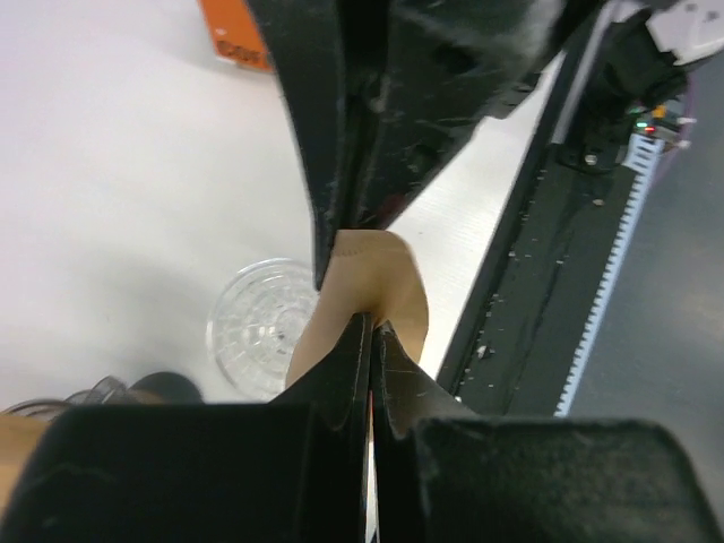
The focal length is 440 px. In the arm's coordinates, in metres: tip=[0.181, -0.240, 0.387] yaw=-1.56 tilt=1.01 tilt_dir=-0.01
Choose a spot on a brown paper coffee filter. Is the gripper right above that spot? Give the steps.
Brown paper coffee filter: at (373, 276)
Where the gripper would land: (368, 332)
Gap right in the image ≈ 0.001 m
Gap up in the image ≈ 0.016 m
Image right, in the arm's axes = (cos(yaw), sin(yaw)) = (cos(-1.56), sin(-1.56)) = (0.011, -1.000)
Image up, in the arm's axes = (-sin(yaw), cos(yaw)) = (1.000, 0.011)
Move = gap right · image right + gap up · image up = 0.001 · (0.011, -1.000) + 0.016 · (1.000, 0.011) = (0.016, -0.001) m
New position = tip + move = (0.181, -0.240) + (0.016, -0.001) = (0.197, -0.241) m
Distance to move = √(0.016² + (-0.001)²) = 0.016 m
Lined up (within 0.02 m)? 0.016 < 0.02, so yes
